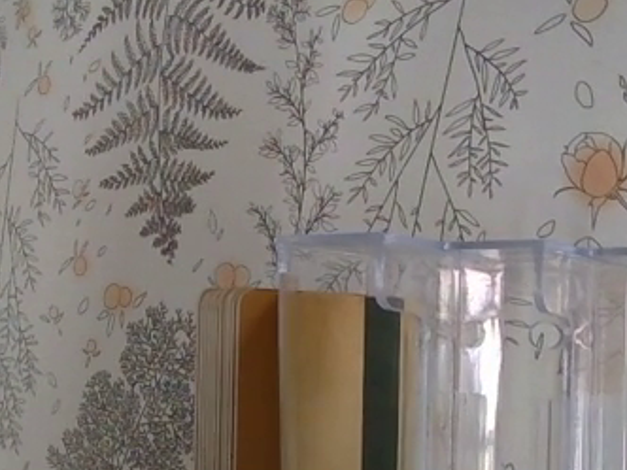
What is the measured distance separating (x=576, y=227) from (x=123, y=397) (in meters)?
0.188

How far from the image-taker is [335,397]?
135mm

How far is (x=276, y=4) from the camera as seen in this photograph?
0.923ft

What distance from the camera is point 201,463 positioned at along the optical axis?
0.125 metres

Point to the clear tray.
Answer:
(548, 412)

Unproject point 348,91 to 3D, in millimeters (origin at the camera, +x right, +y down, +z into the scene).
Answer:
(12, -49, 262)

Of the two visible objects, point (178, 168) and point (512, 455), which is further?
point (178, 168)

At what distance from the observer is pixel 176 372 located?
286mm

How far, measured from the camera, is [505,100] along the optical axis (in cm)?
23.4

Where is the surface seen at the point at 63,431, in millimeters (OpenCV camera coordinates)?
(-112, 87, 315)

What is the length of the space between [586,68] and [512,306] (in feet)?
0.235

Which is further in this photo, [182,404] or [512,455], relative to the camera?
[182,404]

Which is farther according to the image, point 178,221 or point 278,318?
point 178,221

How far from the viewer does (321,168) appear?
0.864 ft

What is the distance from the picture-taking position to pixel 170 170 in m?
0.299

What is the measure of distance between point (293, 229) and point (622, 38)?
11.8cm

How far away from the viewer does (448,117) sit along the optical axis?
0.795 ft

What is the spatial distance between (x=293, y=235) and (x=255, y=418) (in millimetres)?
148
